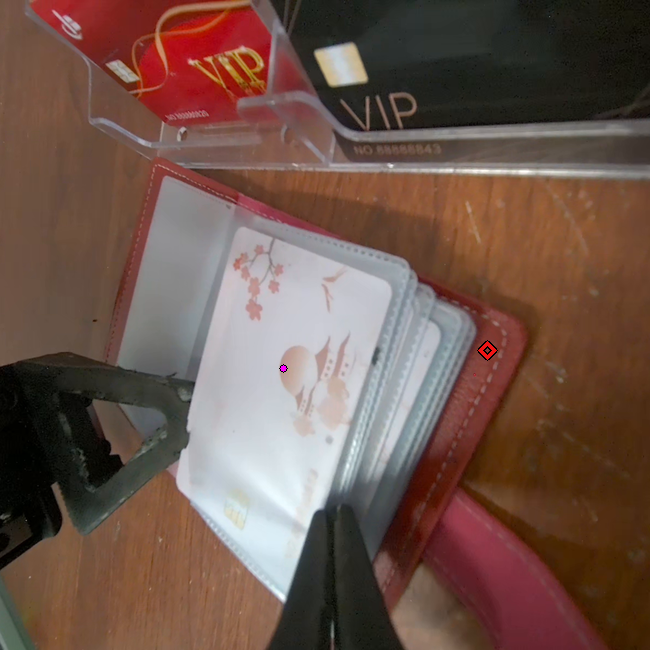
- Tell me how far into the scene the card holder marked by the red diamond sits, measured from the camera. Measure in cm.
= 8.7
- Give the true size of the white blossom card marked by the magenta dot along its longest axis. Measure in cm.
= 8.6
